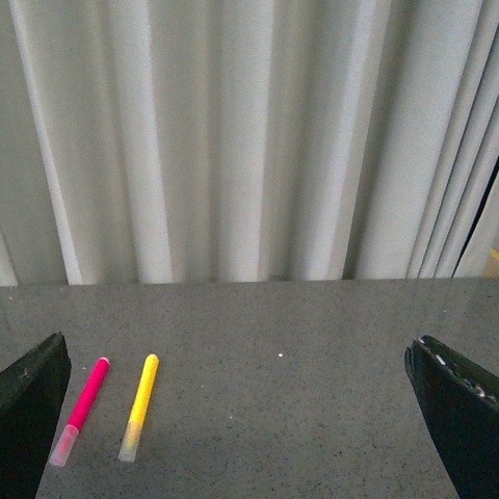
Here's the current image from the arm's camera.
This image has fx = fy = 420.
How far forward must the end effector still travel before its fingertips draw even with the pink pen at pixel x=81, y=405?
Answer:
The pink pen at pixel x=81, y=405 is 21.9 cm ahead.
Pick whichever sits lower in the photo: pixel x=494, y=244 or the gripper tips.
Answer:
The gripper tips are lower in the photo.
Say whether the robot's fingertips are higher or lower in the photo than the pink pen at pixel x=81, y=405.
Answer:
In the photo, the robot's fingertips appear higher than the pink pen at pixel x=81, y=405.
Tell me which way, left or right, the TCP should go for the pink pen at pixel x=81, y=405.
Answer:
Confirmed: left.
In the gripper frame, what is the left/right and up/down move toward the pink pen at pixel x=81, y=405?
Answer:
Move the gripper 13.1 cm left and 28.5 cm down.
